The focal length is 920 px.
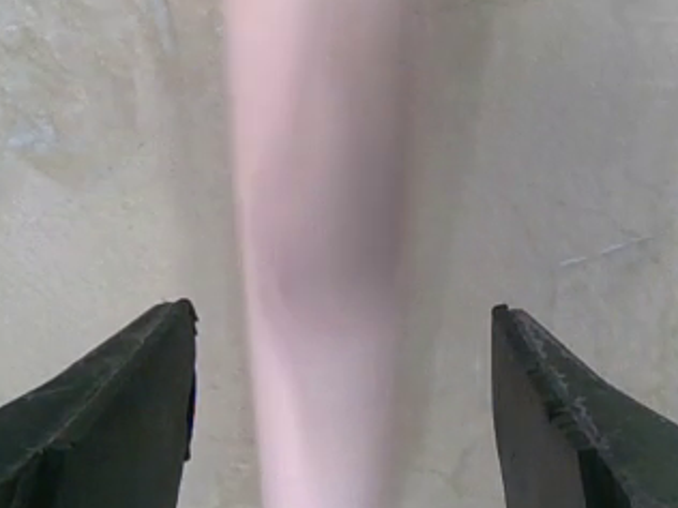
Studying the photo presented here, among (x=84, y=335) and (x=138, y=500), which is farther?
(x=84, y=335)

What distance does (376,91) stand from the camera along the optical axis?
16.5 cm

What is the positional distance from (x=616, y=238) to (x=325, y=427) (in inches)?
3.08

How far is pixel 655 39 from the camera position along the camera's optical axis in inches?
6.90

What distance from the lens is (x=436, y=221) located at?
20.4 centimetres

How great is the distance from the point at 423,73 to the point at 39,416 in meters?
0.11

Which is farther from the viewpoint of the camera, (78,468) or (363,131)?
(363,131)

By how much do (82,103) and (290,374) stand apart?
0.07m

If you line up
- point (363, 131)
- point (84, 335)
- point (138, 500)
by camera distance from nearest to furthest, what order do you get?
point (138, 500), point (363, 131), point (84, 335)

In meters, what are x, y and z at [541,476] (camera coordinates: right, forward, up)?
(0.024, 0.107, -0.026)

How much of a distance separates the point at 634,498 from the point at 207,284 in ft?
0.50

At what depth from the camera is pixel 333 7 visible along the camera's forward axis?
15.3 centimetres

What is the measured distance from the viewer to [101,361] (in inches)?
4.76

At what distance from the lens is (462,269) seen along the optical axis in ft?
0.69

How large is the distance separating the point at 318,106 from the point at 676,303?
104 mm

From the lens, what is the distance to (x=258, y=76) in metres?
0.17

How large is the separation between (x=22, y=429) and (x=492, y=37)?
0.386ft

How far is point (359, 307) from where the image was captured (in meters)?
0.19

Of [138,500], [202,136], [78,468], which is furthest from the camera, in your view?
[202,136]

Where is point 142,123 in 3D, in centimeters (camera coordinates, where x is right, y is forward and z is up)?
(-4.0, 19.2, 2.7)

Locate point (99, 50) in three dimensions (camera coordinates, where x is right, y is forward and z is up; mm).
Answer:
(-47, 183, 41)

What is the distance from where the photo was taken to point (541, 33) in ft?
0.58

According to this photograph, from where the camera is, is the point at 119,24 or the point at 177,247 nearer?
the point at 119,24
